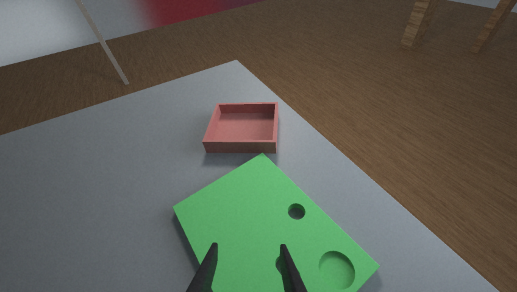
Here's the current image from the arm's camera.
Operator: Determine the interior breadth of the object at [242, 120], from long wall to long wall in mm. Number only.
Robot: 93
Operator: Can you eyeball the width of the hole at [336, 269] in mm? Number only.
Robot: 35
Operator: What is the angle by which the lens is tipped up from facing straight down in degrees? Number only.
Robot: 44
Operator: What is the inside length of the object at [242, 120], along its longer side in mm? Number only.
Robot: 106
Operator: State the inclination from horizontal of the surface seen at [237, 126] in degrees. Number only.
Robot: 0
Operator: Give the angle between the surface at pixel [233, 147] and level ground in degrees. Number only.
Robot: 90
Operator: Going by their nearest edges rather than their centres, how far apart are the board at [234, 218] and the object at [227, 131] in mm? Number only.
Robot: 8
